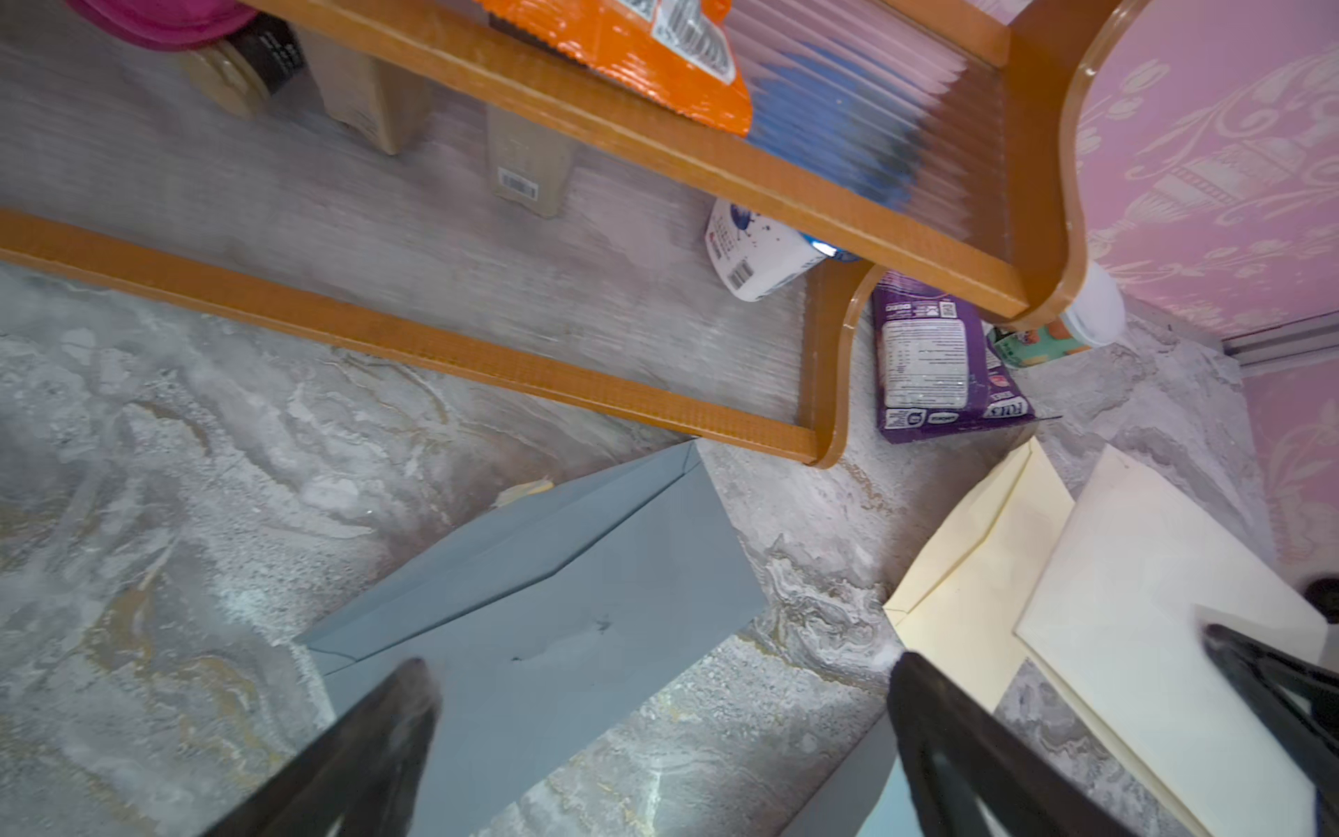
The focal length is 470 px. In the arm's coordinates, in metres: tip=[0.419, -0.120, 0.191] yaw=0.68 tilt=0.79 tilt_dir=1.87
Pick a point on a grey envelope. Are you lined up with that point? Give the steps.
Grey envelope: at (549, 616)
Spot straight below the gripper: (553, 591)
Error right in the picture ≈ -0.002 m
Error up in the picture ≈ -0.012 m
Picture right, in the arm's axes = (cos(yaw), sin(yaw)) = (cos(0.68), sin(0.68)) = (0.778, 0.629)
Picture up, in the arm's axes = (-sin(yaw), cos(yaw)) = (-0.629, 0.778)
Move = error right × picture right + error up × picture up = -0.002 × (0.778, 0.629) + (-0.012) × (-0.629, 0.778) = (0.006, -0.011) m
Goal = tip + move = (0.419, -0.120) + (0.006, -0.011) = (0.425, -0.131) m
Length of the move = √(0.006² + (-0.011)²) = 0.013 m
Lined up (within 0.02 m)? 0.013 < 0.02, so yes
